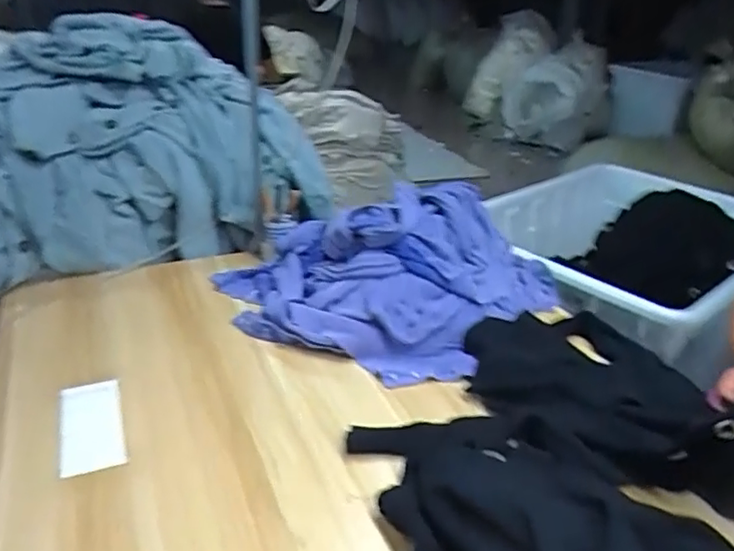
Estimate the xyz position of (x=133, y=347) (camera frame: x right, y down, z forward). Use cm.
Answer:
(-39.6, 12.3, 104.7)

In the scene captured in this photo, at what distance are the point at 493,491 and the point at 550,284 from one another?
70.1 centimetres

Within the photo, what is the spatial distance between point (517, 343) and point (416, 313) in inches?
7.13

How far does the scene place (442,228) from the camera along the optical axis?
1.203 m

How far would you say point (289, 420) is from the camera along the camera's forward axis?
902mm

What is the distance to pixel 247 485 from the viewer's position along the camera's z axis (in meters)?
0.819

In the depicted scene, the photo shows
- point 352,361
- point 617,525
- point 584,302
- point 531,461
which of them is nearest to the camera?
point 617,525

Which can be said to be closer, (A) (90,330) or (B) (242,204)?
(A) (90,330)

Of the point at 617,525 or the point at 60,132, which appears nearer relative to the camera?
the point at 617,525

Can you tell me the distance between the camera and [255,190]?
1307 mm

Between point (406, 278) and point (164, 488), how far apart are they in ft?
1.721

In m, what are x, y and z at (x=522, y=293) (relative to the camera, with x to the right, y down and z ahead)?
(0.311, 0.037, 1.204)

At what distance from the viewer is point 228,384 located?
0.988 m

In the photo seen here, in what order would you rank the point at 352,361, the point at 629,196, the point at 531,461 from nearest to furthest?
the point at 531,461 < the point at 352,361 < the point at 629,196

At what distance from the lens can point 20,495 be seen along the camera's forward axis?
768 millimetres

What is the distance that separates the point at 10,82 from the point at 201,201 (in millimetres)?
512

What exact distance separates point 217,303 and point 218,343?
135mm

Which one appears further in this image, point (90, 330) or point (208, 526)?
point (90, 330)

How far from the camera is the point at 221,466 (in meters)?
0.850

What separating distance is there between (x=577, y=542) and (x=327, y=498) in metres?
0.311

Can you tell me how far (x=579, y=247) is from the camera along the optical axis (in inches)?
84.88

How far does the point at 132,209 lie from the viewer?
49.06 inches

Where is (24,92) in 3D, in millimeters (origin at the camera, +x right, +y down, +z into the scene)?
(-737, -395, 1345)
